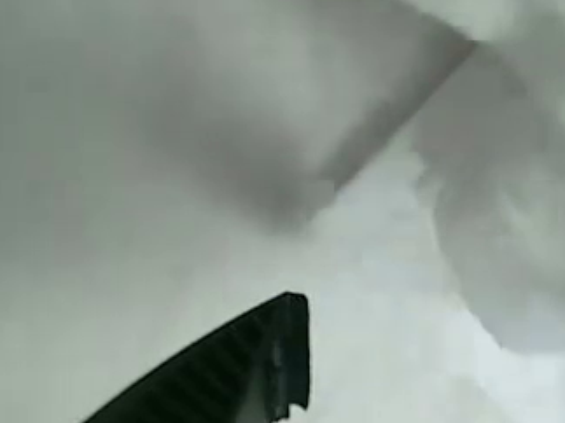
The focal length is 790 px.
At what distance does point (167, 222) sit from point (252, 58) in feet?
0.106

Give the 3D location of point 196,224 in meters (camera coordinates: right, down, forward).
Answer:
(-0.015, 0.002, 0.137)

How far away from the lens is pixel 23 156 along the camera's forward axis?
13.4cm

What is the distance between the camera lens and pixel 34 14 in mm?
125

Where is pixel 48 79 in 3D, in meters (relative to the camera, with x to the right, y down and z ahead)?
(-0.037, -0.021, 0.129)

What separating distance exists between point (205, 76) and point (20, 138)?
33 mm

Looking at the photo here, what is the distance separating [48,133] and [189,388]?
0.047 m

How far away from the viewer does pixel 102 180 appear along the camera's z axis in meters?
0.135

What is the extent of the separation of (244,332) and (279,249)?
17 millimetres

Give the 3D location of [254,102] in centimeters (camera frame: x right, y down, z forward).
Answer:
(-0.4, -1.8, 12.8)

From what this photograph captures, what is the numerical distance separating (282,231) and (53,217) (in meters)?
0.039

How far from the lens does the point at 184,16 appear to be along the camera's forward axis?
12.3 centimetres

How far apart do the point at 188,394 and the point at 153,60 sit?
53mm

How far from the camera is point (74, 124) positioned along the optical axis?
131 millimetres

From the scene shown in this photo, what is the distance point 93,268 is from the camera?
141 millimetres

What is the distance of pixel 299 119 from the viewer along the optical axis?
0.129 meters

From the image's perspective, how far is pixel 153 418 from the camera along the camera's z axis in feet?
0.395

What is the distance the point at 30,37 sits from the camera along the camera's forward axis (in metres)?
0.126
